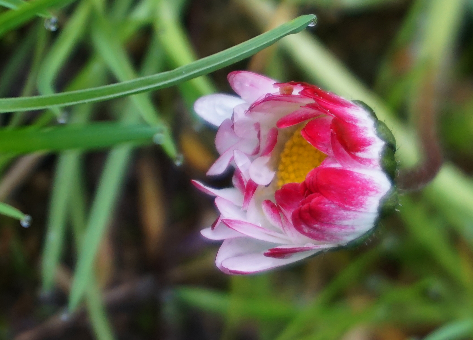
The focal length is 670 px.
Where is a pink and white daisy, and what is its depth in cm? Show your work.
Pixel: (294, 172)
Endpoints: (216, 261), (357, 102)
Size in the image = sqrt((357 - 216)^2 + (261 - 102)^2) = 213 px
True size ≈ 2.0 cm
Depth = focal length * true size / size in the image = 670 * 2.0 / 213 = 6.3 cm
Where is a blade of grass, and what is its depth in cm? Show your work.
Pixel: (107, 180)
Endpoints: (73, 308), (152, 45)
Size in the image = sqrt((152 - 73)^2 + (308 - 45)^2) = 275 px
True size ≈ 3.4 cm
Depth = focal length * true size / size in the image = 670 * 3.4 / 275 = 8.3 cm
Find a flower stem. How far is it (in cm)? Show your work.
Pixel: (426, 139)
Endpoints: (417, 189), (431, 72)
Size in the image = sqrt((431 - 417)^2 + (189 - 72)^2) = 118 px
True size ≈ 1.5 cm
Depth = focal length * true size / size in the image = 670 * 1.5 / 118 = 8.5 cm
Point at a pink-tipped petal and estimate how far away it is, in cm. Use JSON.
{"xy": [250, 257], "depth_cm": 6.2}
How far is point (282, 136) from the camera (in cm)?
6.6
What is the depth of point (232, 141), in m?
0.065
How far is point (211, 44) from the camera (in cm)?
11.3
